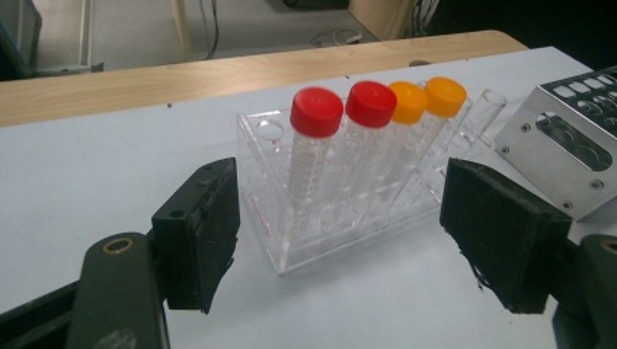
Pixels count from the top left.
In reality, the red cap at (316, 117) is 0.023 m wide.
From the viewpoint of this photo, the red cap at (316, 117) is 0.138 m away.
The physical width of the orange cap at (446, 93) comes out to 0.019 m.
